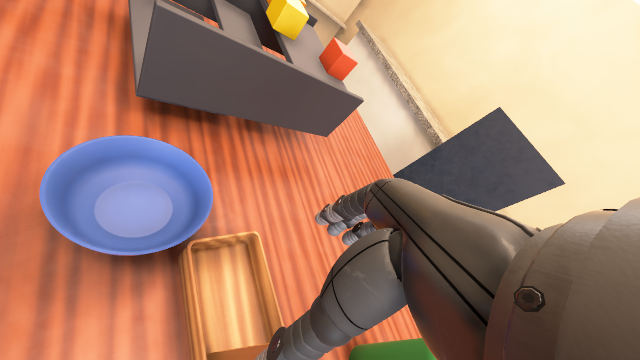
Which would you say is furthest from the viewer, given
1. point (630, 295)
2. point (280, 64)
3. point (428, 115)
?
point (428, 115)

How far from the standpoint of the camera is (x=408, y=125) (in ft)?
6.006

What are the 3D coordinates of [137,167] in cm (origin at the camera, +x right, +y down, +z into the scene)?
(-22.7, -1.6, 28.5)

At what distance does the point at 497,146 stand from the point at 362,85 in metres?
1.328

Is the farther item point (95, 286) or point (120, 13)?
point (120, 13)

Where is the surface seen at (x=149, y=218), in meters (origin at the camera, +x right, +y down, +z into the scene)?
(-0.203, 0.046, 0.274)

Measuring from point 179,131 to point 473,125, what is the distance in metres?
1.348

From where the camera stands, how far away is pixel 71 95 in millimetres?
296

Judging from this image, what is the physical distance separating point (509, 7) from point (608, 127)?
1044 millimetres

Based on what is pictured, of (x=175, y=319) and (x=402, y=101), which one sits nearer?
(x=175, y=319)

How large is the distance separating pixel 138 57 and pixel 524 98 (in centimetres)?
214.1

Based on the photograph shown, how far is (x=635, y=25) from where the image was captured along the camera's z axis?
127.6 centimetres

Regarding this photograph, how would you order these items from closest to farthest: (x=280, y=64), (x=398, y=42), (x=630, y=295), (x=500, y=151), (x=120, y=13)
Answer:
1. (x=630, y=295)
2. (x=280, y=64)
3. (x=120, y=13)
4. (x=500, y=151)
5. (x=398, y=42)

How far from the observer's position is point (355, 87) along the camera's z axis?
2.201 meters

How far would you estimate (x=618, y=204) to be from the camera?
130.6 cm

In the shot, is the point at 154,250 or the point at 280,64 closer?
the point at 154,250

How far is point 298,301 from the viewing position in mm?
347

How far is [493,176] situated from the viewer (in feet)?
3.757

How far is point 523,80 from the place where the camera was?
1.600 m

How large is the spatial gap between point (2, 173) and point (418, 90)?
2.385 meters

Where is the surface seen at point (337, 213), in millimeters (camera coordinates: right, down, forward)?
(12, 22, 151)

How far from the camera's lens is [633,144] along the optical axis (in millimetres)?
1273

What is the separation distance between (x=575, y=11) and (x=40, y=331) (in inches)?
98.67
